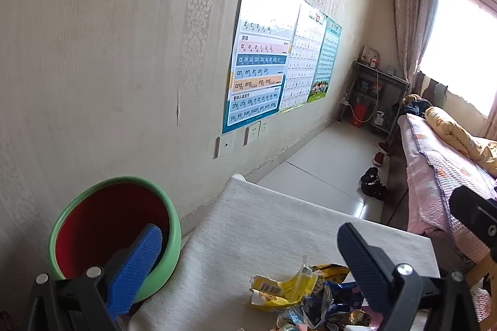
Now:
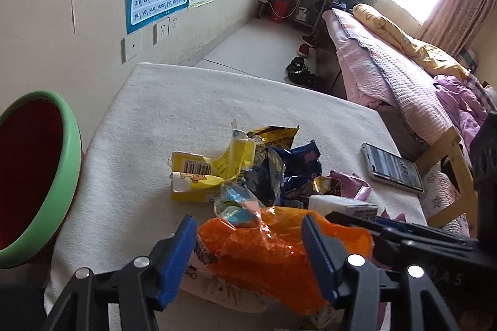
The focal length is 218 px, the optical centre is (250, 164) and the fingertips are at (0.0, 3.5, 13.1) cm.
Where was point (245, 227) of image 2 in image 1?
out of view
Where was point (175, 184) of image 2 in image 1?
[253, 298]
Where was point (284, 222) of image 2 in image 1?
out of view
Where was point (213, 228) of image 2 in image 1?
out of view
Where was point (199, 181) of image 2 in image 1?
[271, 300]
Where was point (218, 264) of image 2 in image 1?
out of view
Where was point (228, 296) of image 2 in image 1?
out of view
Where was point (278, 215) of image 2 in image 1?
out of view
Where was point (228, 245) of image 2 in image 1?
out of view
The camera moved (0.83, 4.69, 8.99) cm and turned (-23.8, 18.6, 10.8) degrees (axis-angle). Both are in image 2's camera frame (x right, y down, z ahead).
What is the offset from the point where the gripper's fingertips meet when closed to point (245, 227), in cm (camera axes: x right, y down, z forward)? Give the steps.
Match in image 1: out of view, so can't triangulate
Depth ~ 13.2 cm
Right of the camera = (x - centre x) * depth / focal length = (245 - 250) * 13.2 / 218 = -0.3 cm
Down from the camera = (y - centre y) * depth / focal length = (227 - 164) * 13.2 / 218 = 3.8 cm
Offset = (right, down, depth) - fingertips = (-0.3, 3.8, 13.2) - (0.0, 3.5, 13.1) = (-0.3, 0.3, 0.1) cm
Between the fingers? yes
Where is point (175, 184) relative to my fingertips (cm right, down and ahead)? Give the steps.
Match in image 1: (253, 298)
Lens distortion: too large to triangulate
Depth ~ 18.1 cm
Right of the camera ~ -6.5 cm
Down from the camera ~ 1.7 cm
Offset = (right, down, depth) - fingertips = (-6.5, 1.7, 18.1) - (0.0, 3.5, 13.1) = (-6.5, -1.8, 5.0) cm
Between the fingers? no
